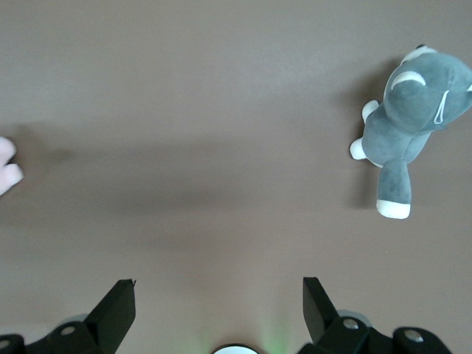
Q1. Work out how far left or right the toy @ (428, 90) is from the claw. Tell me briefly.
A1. 27.4 centimetres to the right.

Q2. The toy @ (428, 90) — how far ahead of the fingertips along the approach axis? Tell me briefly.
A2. Roughly 23.8 centimetres ahead of the tips.

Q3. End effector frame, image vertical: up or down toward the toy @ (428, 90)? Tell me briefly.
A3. The answer is up.

